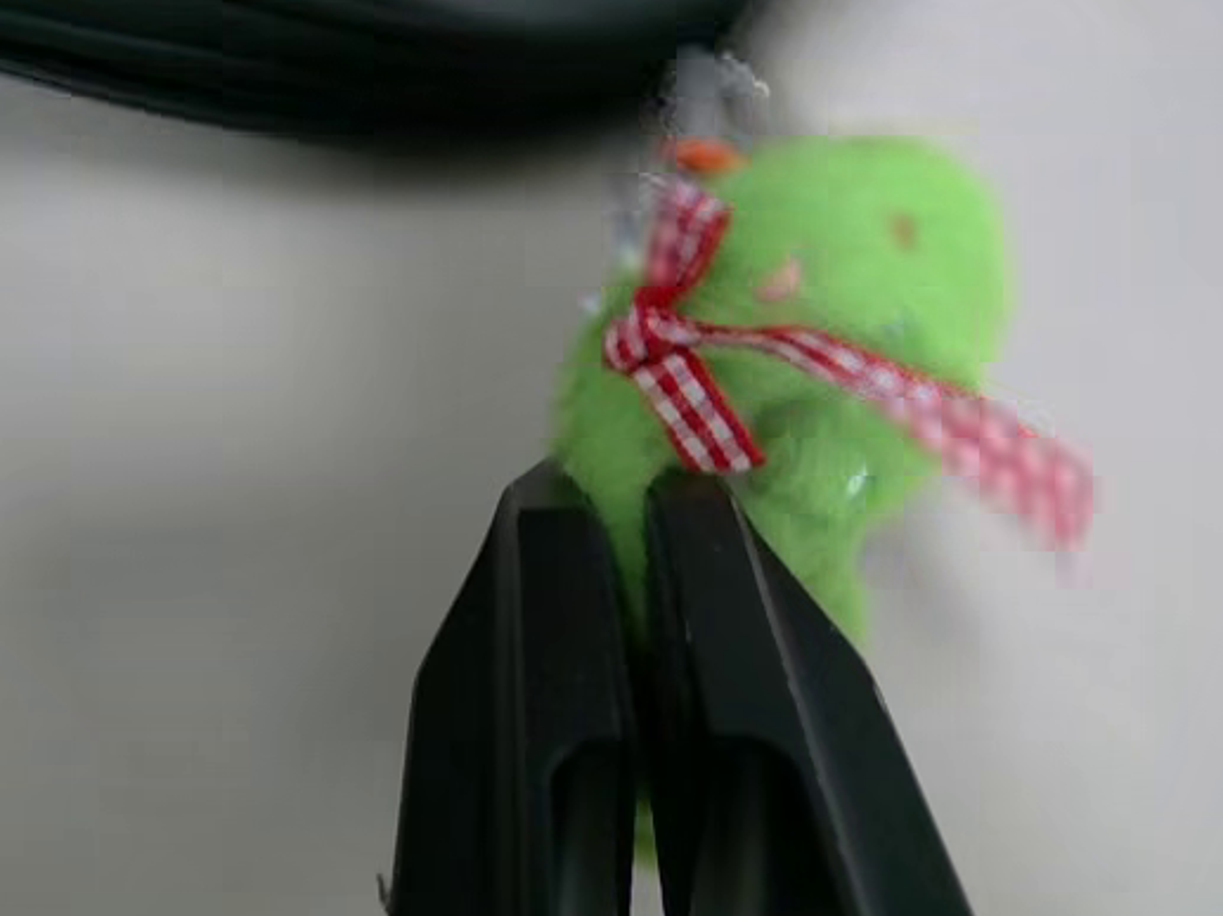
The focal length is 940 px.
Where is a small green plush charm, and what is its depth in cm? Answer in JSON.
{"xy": [796, 346], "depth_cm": 9.3}
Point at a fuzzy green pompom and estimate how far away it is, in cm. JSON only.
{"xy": [881, 235], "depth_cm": 10.2}
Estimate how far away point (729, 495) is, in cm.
8.1
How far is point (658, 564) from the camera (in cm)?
7.3
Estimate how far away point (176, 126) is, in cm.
12.2
